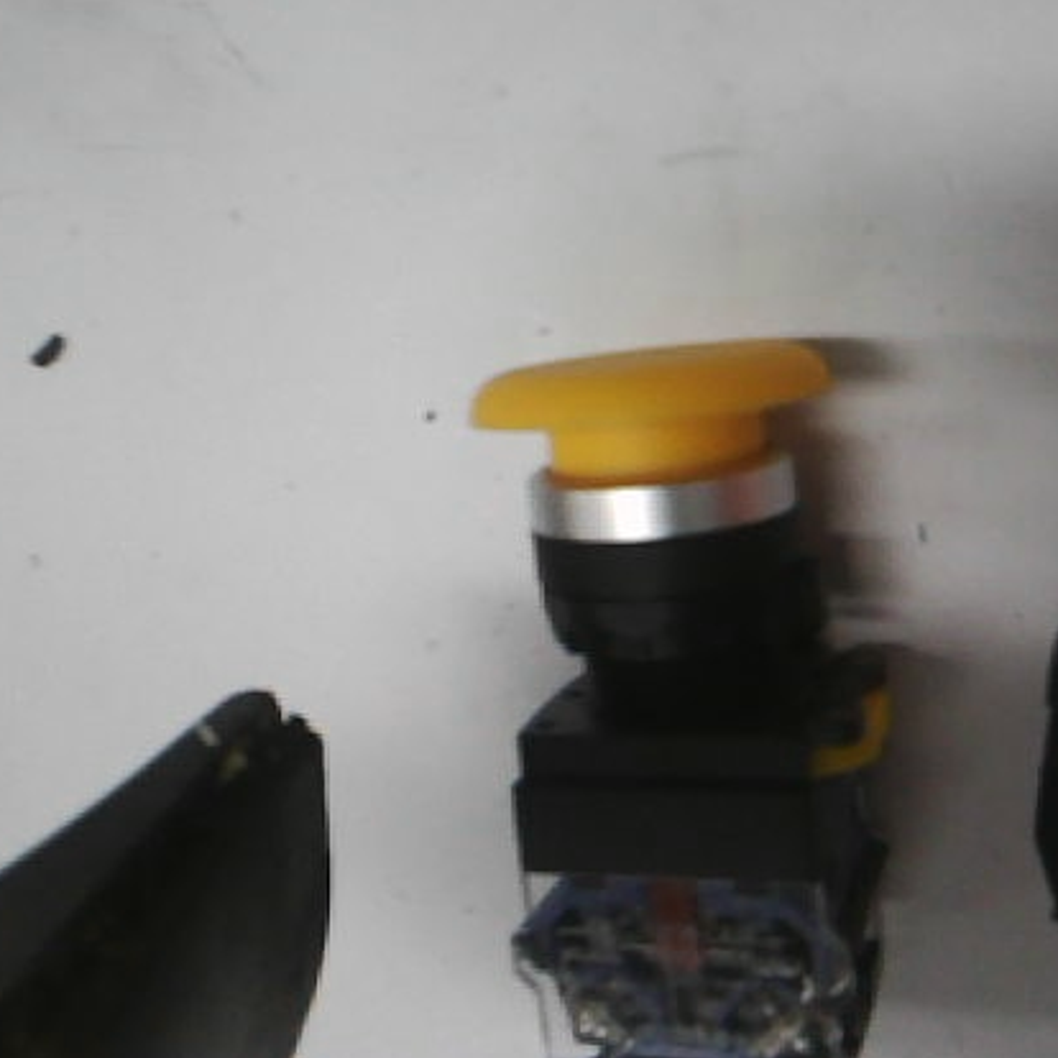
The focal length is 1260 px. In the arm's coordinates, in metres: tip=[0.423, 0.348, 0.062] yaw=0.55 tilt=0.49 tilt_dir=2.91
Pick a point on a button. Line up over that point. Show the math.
Button: pixel (686, 691)
Spot straight below the gripper: (721, 742)
Gap right in the picture ≈ -0.005 m
Gap up in the picture ≈ 0.004 m
Picture right, in the arm's axes = (cos(yaw), sin(yaw)) = (cos(0.55), sin(0.55)) = (0.853, 0.523)
Picture up, in the arm's axes = (-sin(yaw), cos(yaw)) = (-0.523, 0.853)
Move = gap right · picture right + gap up · picture up = -0.005 · (0.853, 0.523) + 0.004 · (-0.523, 0.853) = (-0.006, 0.001) m
New position = tip + move = (0.423, 0.348) + (-0.006, 0.001) = (0.417, 0.349) m
Distance to move = √((-0.006)² + 0.001²) = 0.006 m
Lined up before the move (within 0.02 m)? 0.006 < 0.02, so yes
